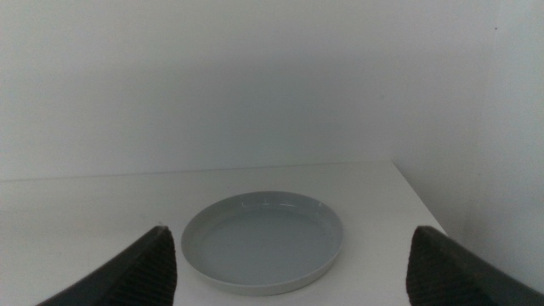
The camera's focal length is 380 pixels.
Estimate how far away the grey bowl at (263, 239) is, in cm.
42.8
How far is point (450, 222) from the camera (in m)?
0.720
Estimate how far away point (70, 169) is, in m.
0.665
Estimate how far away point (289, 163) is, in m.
0.668
